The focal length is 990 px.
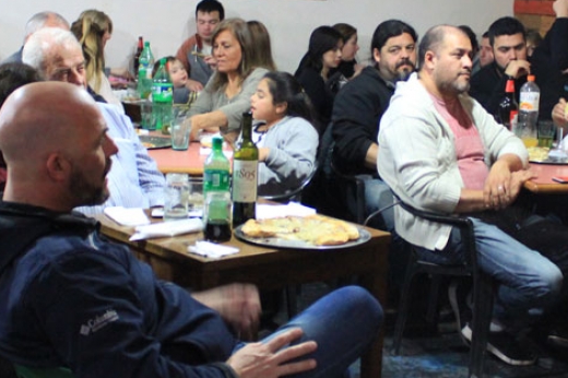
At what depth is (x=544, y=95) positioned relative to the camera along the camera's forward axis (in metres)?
5.75

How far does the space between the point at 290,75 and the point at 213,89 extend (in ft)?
2.43

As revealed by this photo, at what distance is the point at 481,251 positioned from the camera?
12.1ft

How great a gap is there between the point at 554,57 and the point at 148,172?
3.35 metres

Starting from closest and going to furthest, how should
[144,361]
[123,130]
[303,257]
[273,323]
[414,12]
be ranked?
[144,361] < [303,257] < [123,130] < [273,323] < [414,12]

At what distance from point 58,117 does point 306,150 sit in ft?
7.83

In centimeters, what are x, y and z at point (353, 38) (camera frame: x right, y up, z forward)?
(50, 109, 715)

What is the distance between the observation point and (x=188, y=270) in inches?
94.0

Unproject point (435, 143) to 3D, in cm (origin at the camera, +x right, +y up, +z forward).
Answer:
(57, 17, 372)

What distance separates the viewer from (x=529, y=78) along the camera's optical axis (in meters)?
5.68

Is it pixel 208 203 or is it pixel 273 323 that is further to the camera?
pixel 273 323

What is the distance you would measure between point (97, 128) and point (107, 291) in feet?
1.02

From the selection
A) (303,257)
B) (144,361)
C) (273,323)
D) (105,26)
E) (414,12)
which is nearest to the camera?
(144,361)

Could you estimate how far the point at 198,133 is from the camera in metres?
4.63

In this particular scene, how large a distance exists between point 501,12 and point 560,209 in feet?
11.4

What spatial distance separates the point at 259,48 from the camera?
4972 millimetres

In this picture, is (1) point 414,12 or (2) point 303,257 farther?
(1) point 414,12

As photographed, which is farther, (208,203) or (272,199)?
(272,199)

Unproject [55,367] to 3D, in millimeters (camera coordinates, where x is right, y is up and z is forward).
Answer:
(-399, -311, 1770)

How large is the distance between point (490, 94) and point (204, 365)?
4.02 metres

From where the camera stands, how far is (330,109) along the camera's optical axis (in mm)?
6044

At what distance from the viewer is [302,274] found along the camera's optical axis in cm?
251

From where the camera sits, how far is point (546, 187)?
3.79 metres
